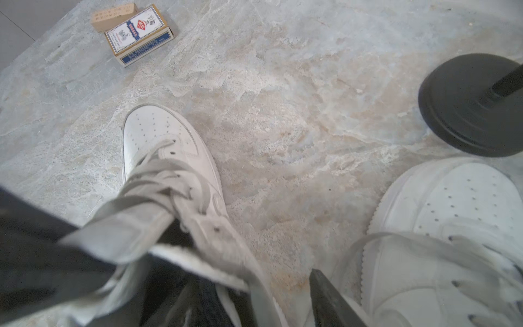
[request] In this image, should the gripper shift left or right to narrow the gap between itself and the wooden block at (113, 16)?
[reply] left
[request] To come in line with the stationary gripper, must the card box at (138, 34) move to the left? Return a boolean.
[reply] False
